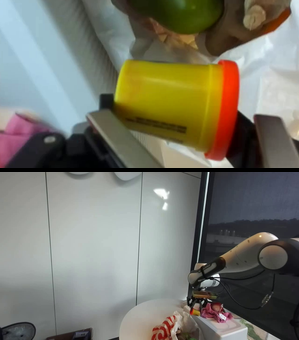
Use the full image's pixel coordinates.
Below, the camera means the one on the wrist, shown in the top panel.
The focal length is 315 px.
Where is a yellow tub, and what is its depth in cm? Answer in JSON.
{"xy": [164, 98], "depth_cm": 13.5}
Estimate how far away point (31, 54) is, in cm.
22.7
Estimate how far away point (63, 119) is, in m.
0.25
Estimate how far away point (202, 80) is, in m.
0.13
